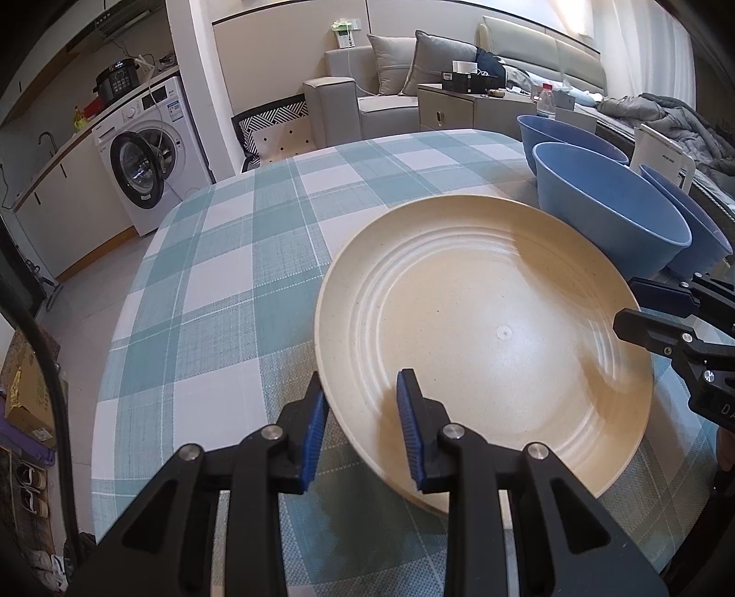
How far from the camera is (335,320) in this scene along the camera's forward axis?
13.6 centimetres

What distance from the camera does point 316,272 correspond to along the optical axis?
23.5 cm

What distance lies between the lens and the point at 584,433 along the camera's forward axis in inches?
4.03

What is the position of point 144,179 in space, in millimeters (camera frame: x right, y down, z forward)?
(-1202, -684, 1070)

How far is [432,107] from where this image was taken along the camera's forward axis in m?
0.883

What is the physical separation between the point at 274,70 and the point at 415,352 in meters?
2.092

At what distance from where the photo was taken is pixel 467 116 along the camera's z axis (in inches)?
28.42

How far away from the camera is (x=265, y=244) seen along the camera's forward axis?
27.5 centimetres

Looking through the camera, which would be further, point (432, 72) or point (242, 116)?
point (242, 116)

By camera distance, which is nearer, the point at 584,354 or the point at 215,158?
the point at 584,354

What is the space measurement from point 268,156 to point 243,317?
6.582 ft

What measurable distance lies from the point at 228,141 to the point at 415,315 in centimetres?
172.1

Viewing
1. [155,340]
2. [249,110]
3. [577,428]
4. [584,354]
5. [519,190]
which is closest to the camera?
[577,428]

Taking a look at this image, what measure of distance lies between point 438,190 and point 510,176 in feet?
0.423

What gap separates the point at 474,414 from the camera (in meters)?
0.125

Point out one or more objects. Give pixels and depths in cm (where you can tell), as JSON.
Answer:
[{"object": "low cabinet", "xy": [478, 106], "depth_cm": 65.4}, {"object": "sofa", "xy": [389, 115], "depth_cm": 114.0}, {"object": "washing machine", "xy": [147, 152], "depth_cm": 86.5}, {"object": "checked tablecloth", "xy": [221, 285], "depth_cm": 24.1}, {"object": "white box", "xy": [662, 154]}, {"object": "cream plate", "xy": [483, 331], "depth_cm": 15.0}]

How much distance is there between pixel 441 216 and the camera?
18.4 cm

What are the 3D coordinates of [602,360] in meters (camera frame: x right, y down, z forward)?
(0.149, 0.034, 0.128)
